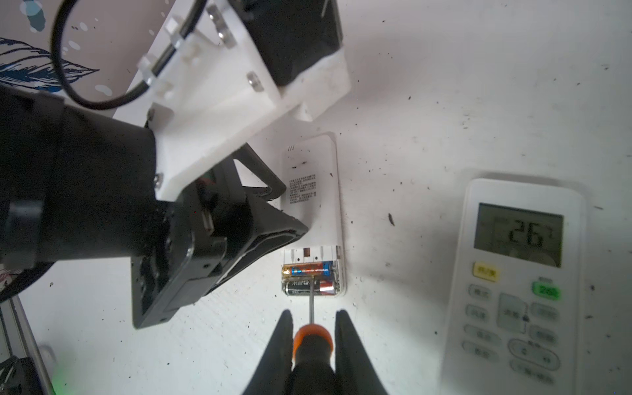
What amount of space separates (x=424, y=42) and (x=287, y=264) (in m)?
0.22

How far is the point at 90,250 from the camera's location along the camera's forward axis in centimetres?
8.4

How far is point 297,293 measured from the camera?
17.2 cm

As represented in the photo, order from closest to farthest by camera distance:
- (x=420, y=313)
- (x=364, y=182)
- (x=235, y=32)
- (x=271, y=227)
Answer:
(x=235, y=32) → (x=271, y=227) → (x=420, y=313) → (x=364, y=182)

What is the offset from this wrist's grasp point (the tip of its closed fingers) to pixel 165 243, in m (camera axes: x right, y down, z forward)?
(-0.060, -0.032, -0.004)

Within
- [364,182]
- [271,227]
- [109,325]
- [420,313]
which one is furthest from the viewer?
[109,325]

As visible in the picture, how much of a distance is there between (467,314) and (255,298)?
160 mm

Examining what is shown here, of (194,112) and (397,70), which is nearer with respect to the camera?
(194,112)

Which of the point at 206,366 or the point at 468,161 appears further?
the point at 206,366

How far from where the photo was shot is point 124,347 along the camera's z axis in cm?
24.8

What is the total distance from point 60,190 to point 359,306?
0.17 m

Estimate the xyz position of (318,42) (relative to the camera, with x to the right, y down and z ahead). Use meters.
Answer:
(0.001, -0.049, 0.077)

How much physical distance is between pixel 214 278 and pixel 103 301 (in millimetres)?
316

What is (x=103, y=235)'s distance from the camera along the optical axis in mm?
83

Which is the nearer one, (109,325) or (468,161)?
(468,161)

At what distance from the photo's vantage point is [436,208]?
159 mm

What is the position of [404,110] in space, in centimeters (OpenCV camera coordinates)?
(7.7, -6.8, 19.0)

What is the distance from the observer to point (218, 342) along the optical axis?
20.1 cm

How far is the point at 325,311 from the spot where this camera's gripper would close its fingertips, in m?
0.08

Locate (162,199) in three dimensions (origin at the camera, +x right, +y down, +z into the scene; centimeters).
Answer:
(-5.9, 0.2, 8.6)

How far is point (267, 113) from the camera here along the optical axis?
83 millimetres

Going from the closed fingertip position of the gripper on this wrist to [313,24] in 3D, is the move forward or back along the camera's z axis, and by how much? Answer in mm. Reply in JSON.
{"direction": "back", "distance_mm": 22}

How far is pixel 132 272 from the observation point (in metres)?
0.11

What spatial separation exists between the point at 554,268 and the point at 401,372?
102 millimetres

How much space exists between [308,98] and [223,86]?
3.2cm

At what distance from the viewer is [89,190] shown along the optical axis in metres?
0.08

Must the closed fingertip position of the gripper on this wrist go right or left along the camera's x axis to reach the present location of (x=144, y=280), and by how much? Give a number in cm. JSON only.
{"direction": "left", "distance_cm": 7.7}
